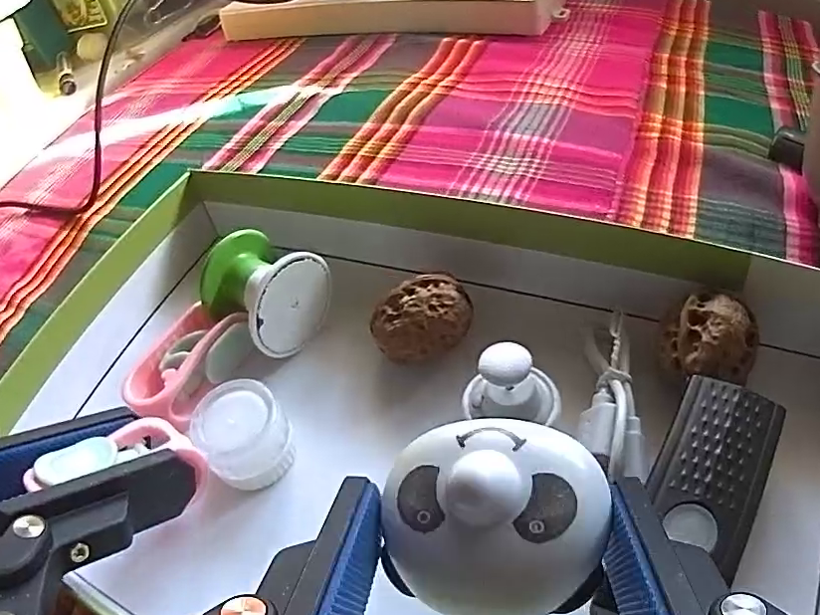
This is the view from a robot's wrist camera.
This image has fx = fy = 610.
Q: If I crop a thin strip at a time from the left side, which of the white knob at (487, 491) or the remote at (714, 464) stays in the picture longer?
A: The remote
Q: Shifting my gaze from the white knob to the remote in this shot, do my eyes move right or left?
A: Right
